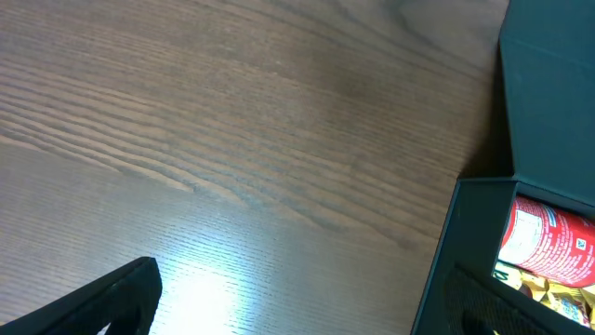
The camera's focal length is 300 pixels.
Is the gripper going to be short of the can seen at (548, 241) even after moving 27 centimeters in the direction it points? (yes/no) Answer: no
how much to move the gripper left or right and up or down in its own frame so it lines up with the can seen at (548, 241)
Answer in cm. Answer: 21.3 centimeters to the right / 9.6 centimeters down.
